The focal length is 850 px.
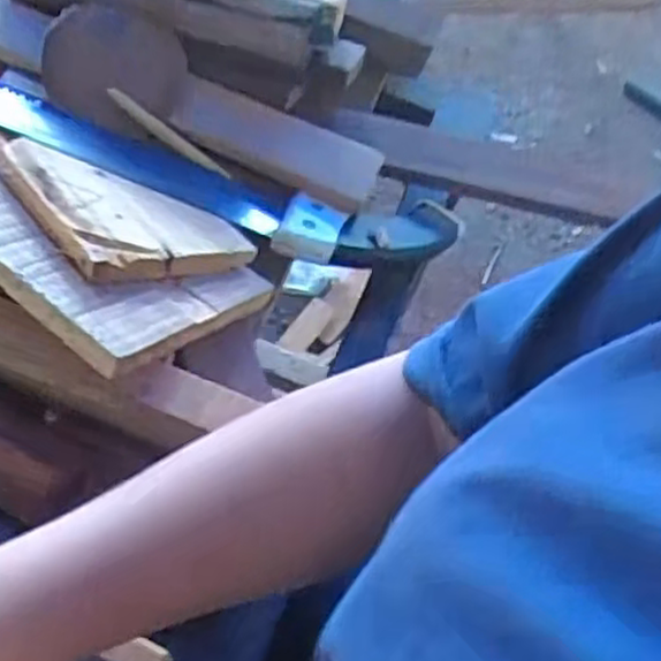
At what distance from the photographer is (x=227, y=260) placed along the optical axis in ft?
1.766

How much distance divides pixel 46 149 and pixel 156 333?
16.8cm

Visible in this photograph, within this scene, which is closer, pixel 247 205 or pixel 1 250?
pixel 1 250

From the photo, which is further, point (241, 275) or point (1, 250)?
point (241, 275)

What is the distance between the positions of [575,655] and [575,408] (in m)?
0.074

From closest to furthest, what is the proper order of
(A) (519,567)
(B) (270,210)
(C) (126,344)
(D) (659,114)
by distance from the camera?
(A) (519,567), (C) (126,344), (B) (270,210), (D) (659,114)

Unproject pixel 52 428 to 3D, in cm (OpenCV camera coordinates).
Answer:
(-16.0, 5.7, 47.5)

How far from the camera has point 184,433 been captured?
448 mm

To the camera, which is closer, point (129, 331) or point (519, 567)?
point (519, 567)

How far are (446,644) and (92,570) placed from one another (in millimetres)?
164

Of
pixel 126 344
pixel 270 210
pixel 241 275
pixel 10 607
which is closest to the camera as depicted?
pixel 10 607

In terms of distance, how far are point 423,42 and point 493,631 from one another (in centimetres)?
61.4

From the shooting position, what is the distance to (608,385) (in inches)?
9.61

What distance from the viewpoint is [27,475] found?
1.472 feet

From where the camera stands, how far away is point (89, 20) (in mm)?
597

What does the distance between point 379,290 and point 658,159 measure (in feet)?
4.629

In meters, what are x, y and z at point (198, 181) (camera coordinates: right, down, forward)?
(-0.091, -0.102, 0.586)

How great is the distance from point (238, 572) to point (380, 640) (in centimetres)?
10.5

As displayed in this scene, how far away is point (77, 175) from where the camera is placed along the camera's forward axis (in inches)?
20.82

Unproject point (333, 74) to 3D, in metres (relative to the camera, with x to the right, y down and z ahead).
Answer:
(0.000, -0.190, 0.652)

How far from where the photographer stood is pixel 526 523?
220 mm

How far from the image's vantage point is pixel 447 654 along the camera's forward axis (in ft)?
0.714

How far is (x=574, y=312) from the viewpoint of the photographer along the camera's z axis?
0.296 metres
